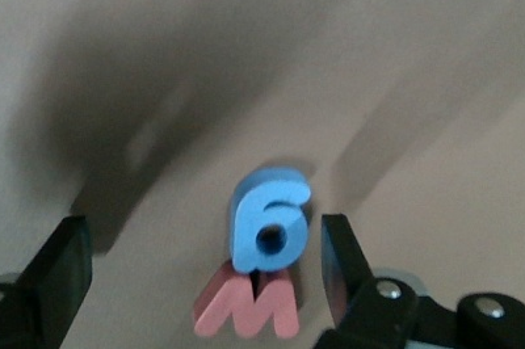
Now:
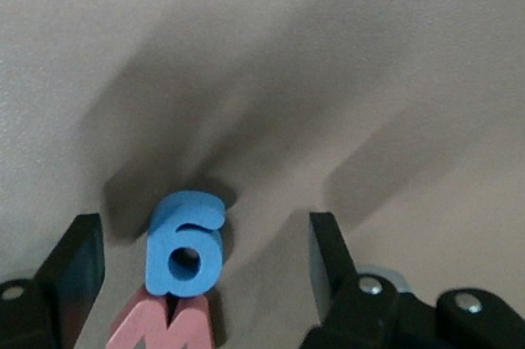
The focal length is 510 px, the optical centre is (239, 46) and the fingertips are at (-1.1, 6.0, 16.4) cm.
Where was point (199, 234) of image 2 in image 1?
[285, 210]
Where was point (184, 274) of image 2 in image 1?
[270, 249]
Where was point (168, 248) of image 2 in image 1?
[256, 226]
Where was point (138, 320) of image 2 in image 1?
[226, 298]
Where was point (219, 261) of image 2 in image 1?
[305, 233]
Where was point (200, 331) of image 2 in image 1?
[285, 302]
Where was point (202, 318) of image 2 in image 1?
[288, 289]
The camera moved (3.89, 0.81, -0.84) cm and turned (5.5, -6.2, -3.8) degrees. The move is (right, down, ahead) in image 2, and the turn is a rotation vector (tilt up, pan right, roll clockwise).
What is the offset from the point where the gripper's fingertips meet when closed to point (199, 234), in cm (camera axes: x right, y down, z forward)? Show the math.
Match in image 1: (285, 210)
Lens distortion: small
Without the rotation = (285, 210) rotated by (-5.5, 6.2, 3.8) degrees = (331, 274)
Parallax in x = 331 - 199 = 132 px
Pixels from centre = 331 - 239 = 92 px
Depth = (focal length * move right - pixels from centre * move ahead) / parallax = (510 * 3.89 - 92 * (-0.84)) / 132 = (1983.9 - (-77.28)) / 132 = 2061.18 / 132 = 15.6 cm
Right of the camera = (x - centre x) * depth / focal length = (199 - 239) * 15.6 / 510 = -1.2 cm
Down from the camera = (y - centre y) * depth / focal length = (234 - 46) * 15.6 / 510 = 5.8 cm
Offset = (right, down, depth) - fingertips = (-1.2, 5.8, 15.6) - (-1.1, 6.0, 16.4) = (-0.1, -0.2, -0.8) cm
Is that point where the fingertips would close? yes
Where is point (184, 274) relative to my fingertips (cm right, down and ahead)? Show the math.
Match in image 1: (270, 249)
Lens distortion: small
Without the rotation = (270, 249) rotated by (-5.5, 6.2, 3.8) degrees = (313, 315)
Parallax in x = 313 - 184 = 129 px
Pixels from centre = 313 - 239 = 74 px
Depth = (focal length * move right - pixels from centre * move ahead) / parallax = (510 * 3.89 - 74 * (-0.84)) / 129 = (1983.9 - (-62.16)) / 129 = 2046.06 / 129 = 15.9 cm
Right of the camera = (x - centre x) * depth / focal length = (184 - 239) * 15.9 / 510 = -1.7 cm
Down from the camera = (y - centre y) * depth / focal length = (274 - 46) * 15.9 / 510 = 7.1 cm
Offset = (right, down, depth) - fingertips = (-1.7, 7.1, 15.9) - (-1.1, 6.0, 16.4) = (-0.6, 1.1, -0.5) cm
Is that point where the fingertips would close? maybe
